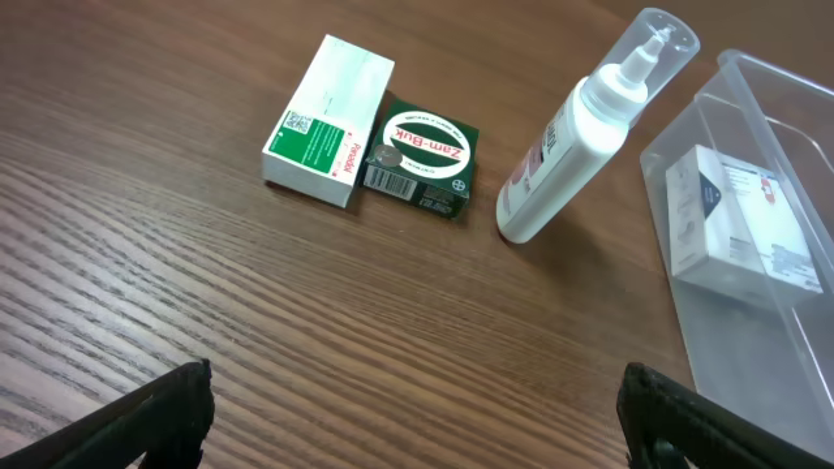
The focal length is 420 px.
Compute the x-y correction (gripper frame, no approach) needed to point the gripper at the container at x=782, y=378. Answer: 0.178 m right, 0.079 m down
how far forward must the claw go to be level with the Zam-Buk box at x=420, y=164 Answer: 0.175 m
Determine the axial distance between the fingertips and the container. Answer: 0.081 m
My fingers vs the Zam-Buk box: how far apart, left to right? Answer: 0.002 m right
